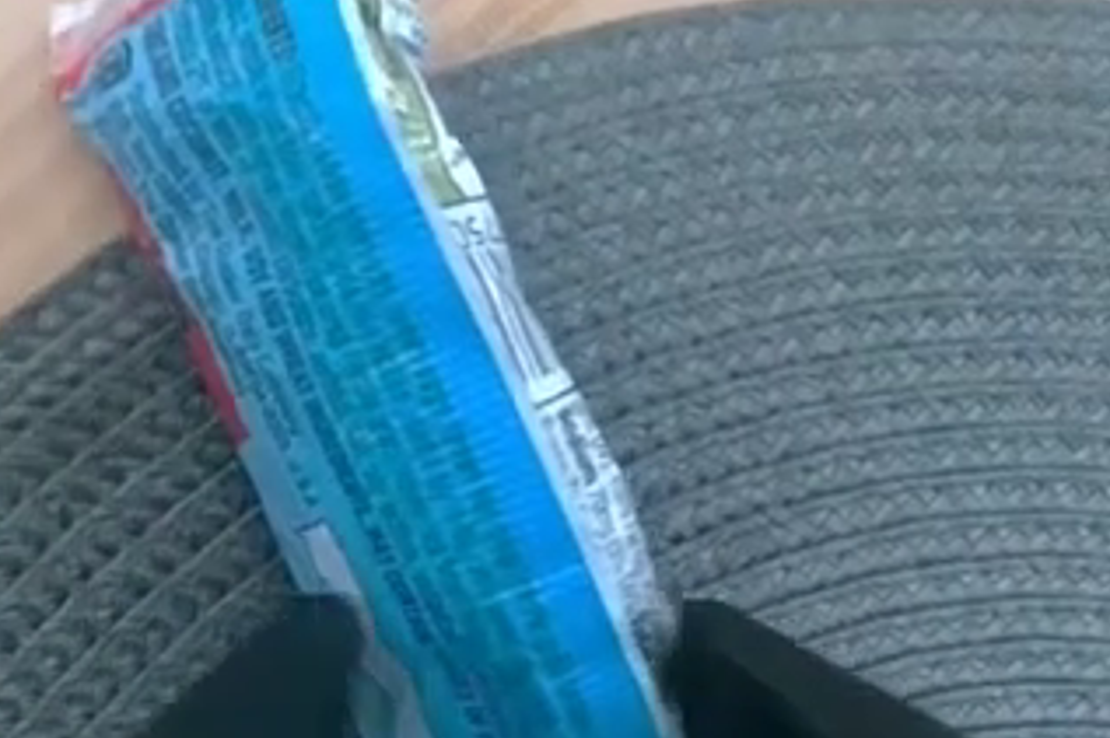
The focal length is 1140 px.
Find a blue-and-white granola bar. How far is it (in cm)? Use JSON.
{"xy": [421, 494], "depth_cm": 10.0}
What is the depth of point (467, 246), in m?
0.098
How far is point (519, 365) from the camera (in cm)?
9.9
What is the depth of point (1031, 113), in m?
0.133
